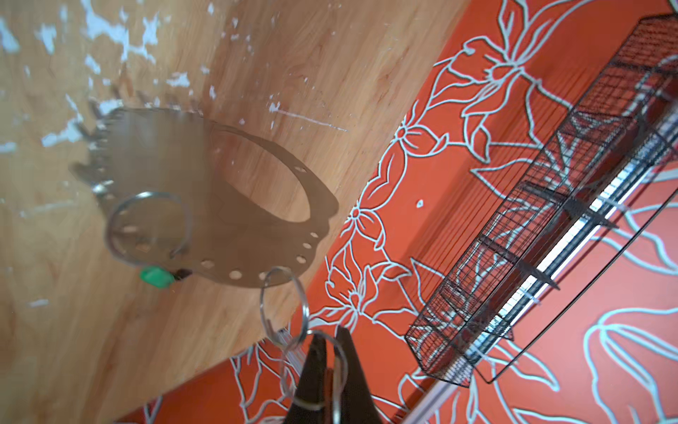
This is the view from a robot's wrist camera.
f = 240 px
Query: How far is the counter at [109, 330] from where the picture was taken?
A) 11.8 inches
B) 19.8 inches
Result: A
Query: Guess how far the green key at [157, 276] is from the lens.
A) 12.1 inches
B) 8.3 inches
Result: A
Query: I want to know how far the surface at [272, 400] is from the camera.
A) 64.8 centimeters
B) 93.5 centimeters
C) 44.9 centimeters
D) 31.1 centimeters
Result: A
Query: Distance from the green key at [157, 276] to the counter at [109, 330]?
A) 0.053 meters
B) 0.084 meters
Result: B
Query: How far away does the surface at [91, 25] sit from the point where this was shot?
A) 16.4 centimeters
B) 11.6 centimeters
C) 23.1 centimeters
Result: A
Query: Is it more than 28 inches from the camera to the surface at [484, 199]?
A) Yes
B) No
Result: B
